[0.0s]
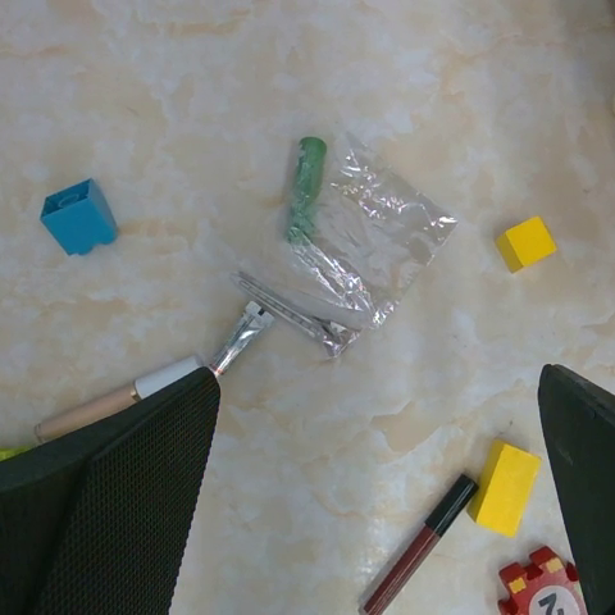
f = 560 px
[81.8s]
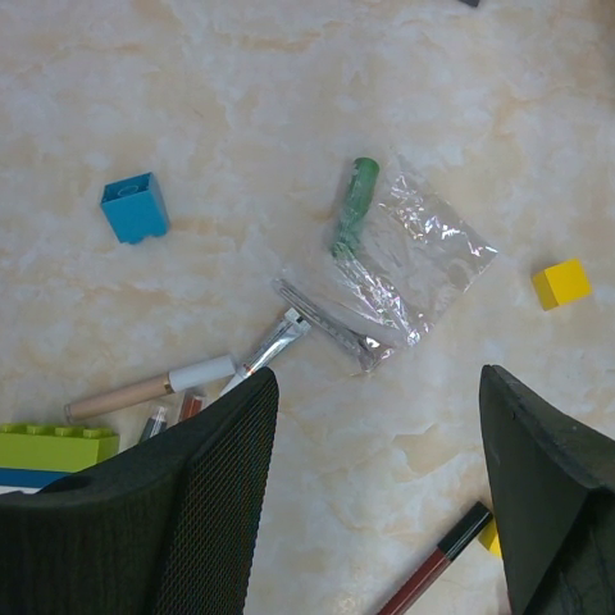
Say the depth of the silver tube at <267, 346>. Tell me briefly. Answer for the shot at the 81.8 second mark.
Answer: 35.1 cm or so.
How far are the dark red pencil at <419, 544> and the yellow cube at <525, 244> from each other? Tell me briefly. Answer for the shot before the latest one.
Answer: That's roughly 19.5 cm.
